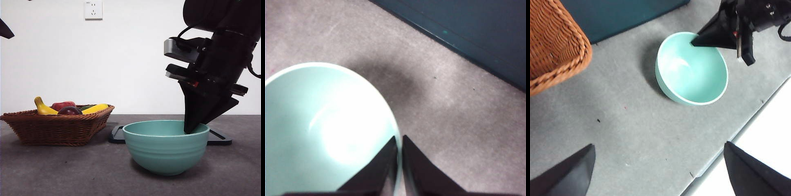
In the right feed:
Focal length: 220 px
1. How do I reposition the tool tip sideways and up or down so it's aimed at the basket seen at (558, 50) (centimetres)? Roughly is fine. Use signs: + is right and up.
[-14, 2]
2. How far in the gripper's pointing direction does the basket seen at (558, 50) lie beyond the fingertips (centimetres)? Roughly is fine.
20
